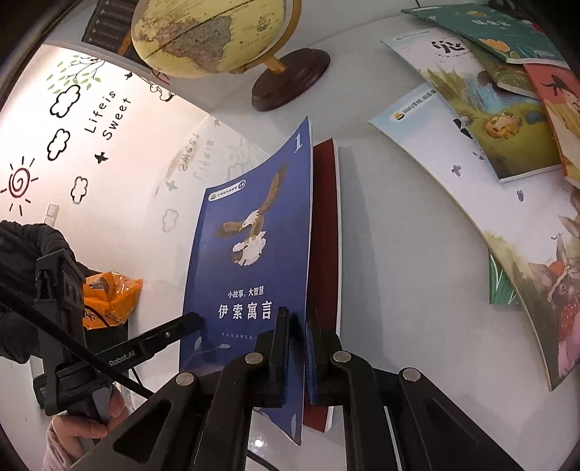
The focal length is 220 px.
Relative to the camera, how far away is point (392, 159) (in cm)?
14.1

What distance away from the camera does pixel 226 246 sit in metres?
0.19

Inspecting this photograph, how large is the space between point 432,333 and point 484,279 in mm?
44

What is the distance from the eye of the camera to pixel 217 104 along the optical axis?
0.39 metres

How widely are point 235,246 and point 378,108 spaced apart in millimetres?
177

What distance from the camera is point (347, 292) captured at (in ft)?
0.48

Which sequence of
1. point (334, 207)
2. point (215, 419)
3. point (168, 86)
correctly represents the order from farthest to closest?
point (168, 86) > point (334, 207) > point (215, 419)

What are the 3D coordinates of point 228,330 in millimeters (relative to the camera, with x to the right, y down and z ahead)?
(-50, 59, 163)

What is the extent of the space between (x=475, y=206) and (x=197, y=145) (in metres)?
0.47

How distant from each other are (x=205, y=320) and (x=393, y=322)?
152 mm

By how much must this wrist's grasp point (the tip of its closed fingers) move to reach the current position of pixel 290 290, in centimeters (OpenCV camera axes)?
(-0.2, -1.6, 0.3)

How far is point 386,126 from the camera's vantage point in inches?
5.76

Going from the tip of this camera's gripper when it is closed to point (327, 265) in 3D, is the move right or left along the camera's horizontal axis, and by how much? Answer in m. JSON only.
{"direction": "right", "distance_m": 0.022}

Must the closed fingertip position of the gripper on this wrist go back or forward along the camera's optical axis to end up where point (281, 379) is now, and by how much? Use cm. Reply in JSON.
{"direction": "back", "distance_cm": 5.8}

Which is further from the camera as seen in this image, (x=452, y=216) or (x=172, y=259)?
(x=172, y=259)

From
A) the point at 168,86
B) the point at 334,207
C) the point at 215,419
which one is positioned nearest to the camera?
the point at 215,419

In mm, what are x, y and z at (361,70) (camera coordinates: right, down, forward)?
(77, -205, 175)

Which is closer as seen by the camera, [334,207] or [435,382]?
[435,382]

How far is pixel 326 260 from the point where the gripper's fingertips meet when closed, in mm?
45

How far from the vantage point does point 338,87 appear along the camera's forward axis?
190 millimetres

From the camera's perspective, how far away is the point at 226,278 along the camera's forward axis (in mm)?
182

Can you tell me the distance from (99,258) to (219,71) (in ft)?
4.39

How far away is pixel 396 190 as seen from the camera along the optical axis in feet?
0.45

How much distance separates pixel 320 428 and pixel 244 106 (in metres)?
0.43

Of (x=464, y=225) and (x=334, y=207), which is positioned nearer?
(x=464, y=225)

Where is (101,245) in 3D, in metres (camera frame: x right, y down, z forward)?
(-1.146, -0.061, 0.979)

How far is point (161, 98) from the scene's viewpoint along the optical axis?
1.24m
